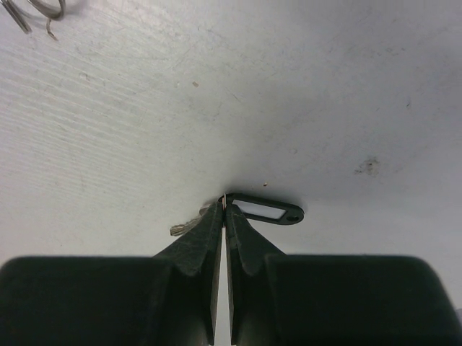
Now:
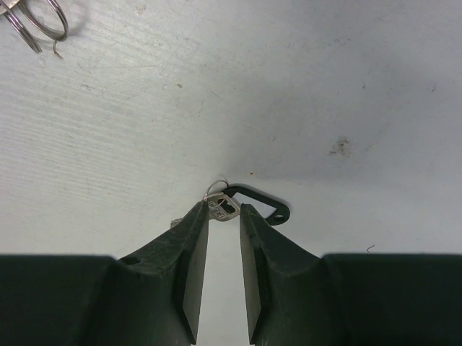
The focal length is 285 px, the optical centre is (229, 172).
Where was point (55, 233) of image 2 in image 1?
[44, 225]
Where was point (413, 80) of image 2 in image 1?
out of view
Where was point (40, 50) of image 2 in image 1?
[28, 29]
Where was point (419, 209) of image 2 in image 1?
[439, 234]
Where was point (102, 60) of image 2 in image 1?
[105, 47]
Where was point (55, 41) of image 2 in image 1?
[50, 19]
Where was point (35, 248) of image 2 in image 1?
[22, 238]
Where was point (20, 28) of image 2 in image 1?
[6, 0]
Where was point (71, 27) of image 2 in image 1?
[69, 4]
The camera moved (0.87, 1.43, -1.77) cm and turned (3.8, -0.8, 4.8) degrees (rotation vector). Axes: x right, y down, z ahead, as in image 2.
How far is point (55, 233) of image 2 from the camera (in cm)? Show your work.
In image 1: (44, 225)
Lens distortion: small
Corrected for the turn = (44, 225) rotated by (-3.8, 0.8, -4.8) degrees = (53, 260)
Parallax in y = 260 - 233 = 27 px
Pixels from centre = 260 - 172 = 88 px
Depth = (focal length · move down - pixels from centre · move ahead) / parallax = (285 · 1.43 - 88 · (-1.77)) / 27 = (407.55 - (-155.76)) / 27 = 563.31 / 27 = 20.9 cm
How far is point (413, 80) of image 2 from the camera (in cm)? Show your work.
In image 1: out of view, so can't triangulate
Depth ≈ 13.1 cm
